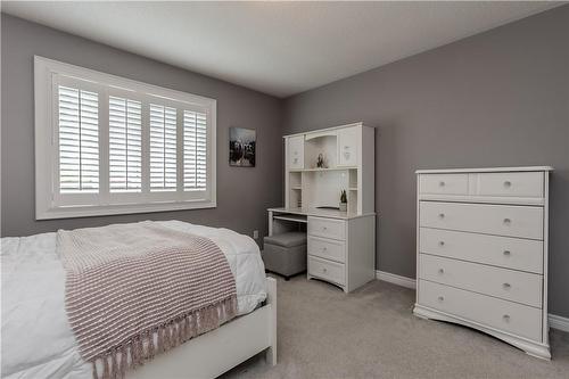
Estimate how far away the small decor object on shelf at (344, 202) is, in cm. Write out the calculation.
Endpoints: (344, 189), (343, 211)
True size ≈ 26.8 cm
Apparent size = √((344 - 343)² + (211 - 189)²) = 22 px
Focal length ≈ 280 px
Distance from the camera = focal length · true size / apparent size = 280 · 26.8 / 22 = 341.1 cm
